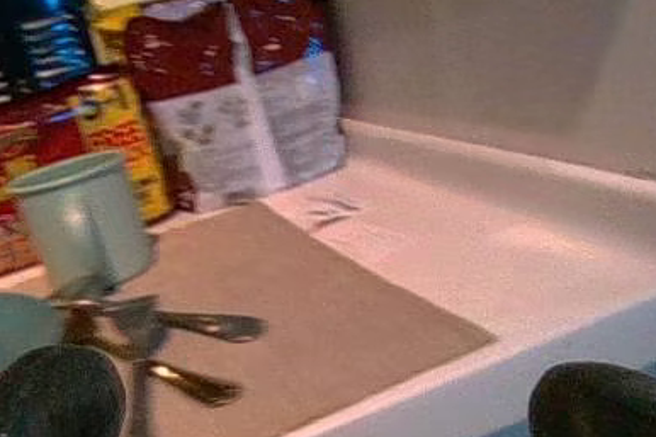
**Question:** Quick one: is the mug under 10 cm wide? Answer yes or no.
**Answer:** Yes.

**Question:** How far off is the mug from whoever took this picture? Tell me briefly.
**Answer:** Looks like 44.5 cm.

